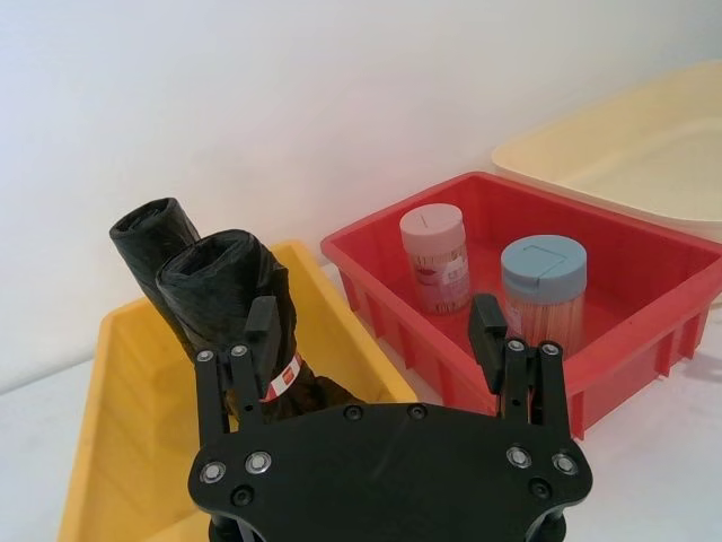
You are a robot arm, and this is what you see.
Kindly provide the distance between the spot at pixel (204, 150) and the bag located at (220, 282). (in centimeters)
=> 27.0 centimeters
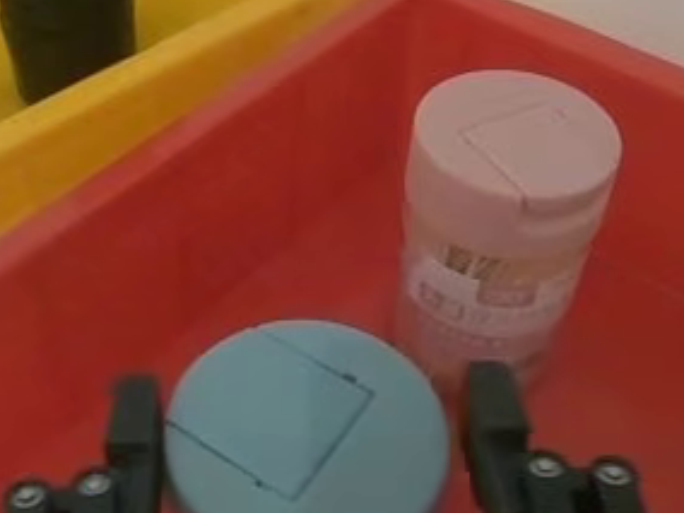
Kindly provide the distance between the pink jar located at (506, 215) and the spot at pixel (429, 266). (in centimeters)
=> 2.9 centimeters
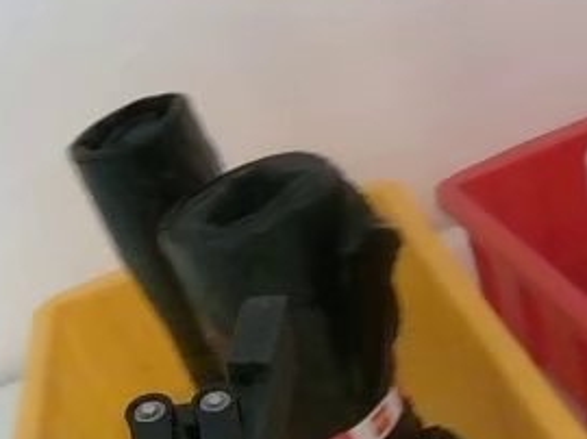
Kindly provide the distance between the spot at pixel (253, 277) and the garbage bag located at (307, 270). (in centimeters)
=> 1.3 centimeters
